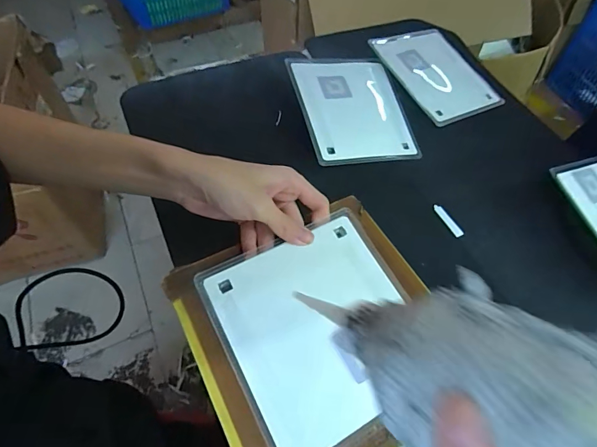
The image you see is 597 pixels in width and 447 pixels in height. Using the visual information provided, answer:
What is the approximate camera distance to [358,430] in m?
0.269

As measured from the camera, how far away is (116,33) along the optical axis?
177.8cm

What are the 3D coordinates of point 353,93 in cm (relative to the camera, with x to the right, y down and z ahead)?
(7.6, -17.7, 50.9)

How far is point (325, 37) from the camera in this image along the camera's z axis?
662 mm

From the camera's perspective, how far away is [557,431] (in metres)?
0.107

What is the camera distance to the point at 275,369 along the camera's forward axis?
0.296m

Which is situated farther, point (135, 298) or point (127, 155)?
point (135, 298)

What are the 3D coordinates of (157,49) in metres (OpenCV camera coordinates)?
(-0.635, -0.793, 1.760)

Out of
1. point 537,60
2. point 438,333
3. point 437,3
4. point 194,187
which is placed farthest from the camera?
point 537,60

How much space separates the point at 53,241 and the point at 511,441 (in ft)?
3.903

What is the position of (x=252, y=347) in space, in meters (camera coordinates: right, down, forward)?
(-0.035, 0.099, 0.303)

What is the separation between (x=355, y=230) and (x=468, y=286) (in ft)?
0.677

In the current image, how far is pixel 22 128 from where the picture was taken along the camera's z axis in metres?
0.333

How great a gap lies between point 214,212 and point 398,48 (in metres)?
0.393

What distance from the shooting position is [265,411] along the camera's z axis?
0.279m

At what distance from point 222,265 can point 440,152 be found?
329 mm

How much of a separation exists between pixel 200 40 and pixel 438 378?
6.546ft

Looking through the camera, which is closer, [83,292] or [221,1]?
[83,292]

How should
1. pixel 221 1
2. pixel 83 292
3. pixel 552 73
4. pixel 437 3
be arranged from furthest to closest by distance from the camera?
1. pixel 221 1
2. pixel 552 73
3. pixel 83 292
4. pixel 437 3

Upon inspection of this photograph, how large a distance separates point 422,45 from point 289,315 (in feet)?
1.547

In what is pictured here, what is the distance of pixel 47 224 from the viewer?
1046 mm

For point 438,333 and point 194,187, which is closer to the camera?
point 438,333

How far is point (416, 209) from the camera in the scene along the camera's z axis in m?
0.454
